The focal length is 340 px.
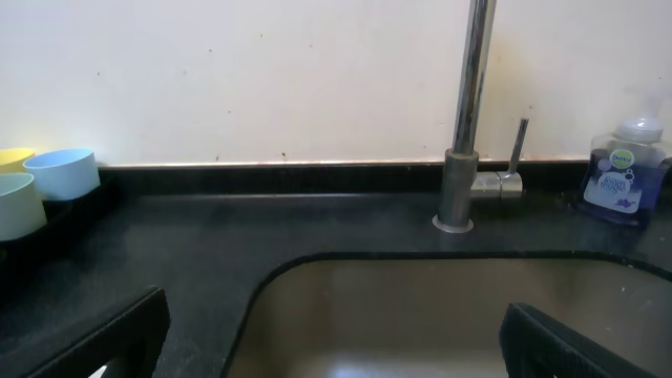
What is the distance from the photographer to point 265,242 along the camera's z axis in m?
0.411

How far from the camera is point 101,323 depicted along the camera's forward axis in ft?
0.243

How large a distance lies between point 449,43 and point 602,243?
0.295 meters

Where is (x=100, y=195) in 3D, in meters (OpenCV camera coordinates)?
(-0.325, 0.005, 0.475)

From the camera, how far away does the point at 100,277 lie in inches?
14.37

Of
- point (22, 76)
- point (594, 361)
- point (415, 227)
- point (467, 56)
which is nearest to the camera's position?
point (594, 361)

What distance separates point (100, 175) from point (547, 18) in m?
0.643

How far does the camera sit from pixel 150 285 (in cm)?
35.2

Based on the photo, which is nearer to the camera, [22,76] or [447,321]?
[447,321]

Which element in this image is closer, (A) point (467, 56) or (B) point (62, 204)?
(A) point (467, 56)

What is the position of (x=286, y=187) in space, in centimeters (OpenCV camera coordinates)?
(-7.1, -0.7, 50.6)

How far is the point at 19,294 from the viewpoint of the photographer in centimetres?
34.7

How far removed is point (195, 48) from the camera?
0.443 meters

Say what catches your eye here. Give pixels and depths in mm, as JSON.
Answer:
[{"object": "faucet", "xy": [467, 116], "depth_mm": 375}]

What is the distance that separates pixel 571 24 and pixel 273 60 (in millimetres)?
375

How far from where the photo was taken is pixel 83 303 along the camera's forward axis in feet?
1.093

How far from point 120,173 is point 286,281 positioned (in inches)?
12.79

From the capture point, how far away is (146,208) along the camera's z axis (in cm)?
49.4
